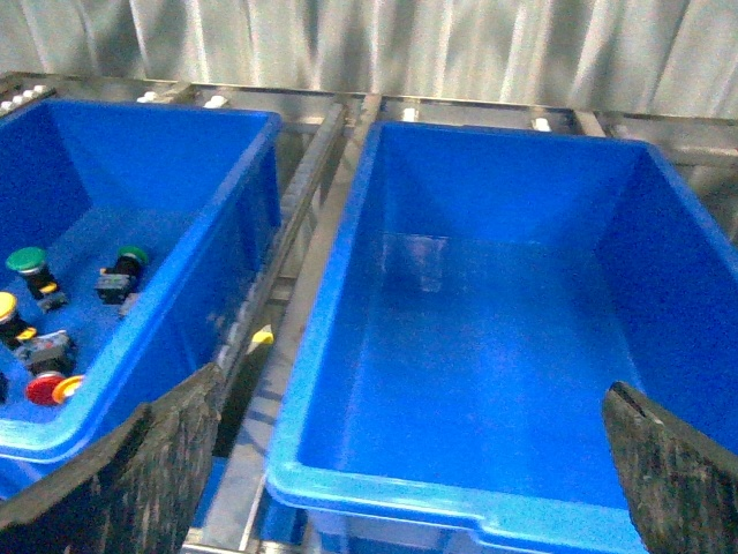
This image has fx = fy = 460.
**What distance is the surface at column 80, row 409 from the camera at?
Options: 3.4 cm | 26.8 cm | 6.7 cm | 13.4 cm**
26.8 cm

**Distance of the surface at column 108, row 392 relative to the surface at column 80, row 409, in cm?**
1.9 cm.

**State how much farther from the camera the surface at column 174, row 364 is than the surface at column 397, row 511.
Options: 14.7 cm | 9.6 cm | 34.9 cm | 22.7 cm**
14.7 cm

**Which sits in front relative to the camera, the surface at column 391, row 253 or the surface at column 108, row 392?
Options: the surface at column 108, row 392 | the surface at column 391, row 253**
the surface at column 108, row 392

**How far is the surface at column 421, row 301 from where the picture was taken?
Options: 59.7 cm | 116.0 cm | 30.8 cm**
59.7 cm

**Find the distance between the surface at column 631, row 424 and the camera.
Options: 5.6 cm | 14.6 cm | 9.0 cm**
9.0 cm

